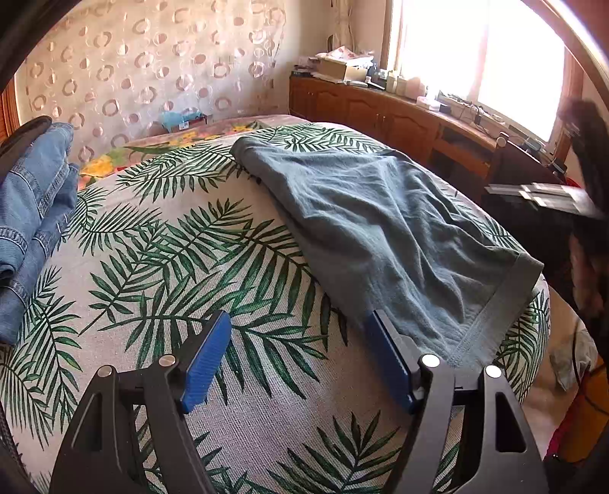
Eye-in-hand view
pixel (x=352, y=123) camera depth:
143 centimetres
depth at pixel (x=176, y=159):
28 centimetres
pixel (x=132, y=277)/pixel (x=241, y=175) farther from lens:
Pixel (x=241, y=175)
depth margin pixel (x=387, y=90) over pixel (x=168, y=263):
116 centimetres
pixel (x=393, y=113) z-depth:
114 centimetres
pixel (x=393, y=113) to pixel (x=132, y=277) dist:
149 centimetres
